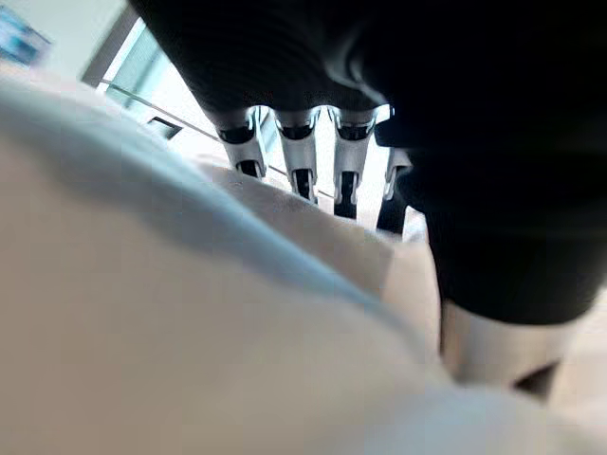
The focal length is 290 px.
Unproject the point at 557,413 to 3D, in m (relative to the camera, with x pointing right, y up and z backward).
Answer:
(0.061, -0.044, -0.070)

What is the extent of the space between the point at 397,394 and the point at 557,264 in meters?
0.048

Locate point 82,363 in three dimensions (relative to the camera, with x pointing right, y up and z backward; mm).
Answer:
(-50, -28, -63)

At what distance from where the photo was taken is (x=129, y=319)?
70 mm

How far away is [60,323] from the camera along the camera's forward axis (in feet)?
0.217

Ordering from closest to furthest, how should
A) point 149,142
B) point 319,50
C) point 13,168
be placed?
1. point 319,50
2. point 13,168
3. point 149,142

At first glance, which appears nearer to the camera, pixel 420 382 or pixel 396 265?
pixel 420 382

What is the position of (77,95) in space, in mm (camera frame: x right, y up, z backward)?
(-101, 61, -124)

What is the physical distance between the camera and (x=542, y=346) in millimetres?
68

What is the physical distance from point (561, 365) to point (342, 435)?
56 mm

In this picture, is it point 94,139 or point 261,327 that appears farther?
point 94,139

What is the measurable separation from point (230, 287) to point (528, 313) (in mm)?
74

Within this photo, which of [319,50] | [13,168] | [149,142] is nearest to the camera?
[319,50]

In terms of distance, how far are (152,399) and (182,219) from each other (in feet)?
0.164

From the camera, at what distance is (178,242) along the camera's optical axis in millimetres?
85

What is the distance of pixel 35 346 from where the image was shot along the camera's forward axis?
0.205ft

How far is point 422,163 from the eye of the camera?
0.064 meters

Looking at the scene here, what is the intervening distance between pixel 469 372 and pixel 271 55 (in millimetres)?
97

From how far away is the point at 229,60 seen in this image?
0.073m

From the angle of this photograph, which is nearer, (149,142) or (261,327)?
(261,327)

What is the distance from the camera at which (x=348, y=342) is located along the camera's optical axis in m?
0.081

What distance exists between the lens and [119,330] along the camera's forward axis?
6.8cm
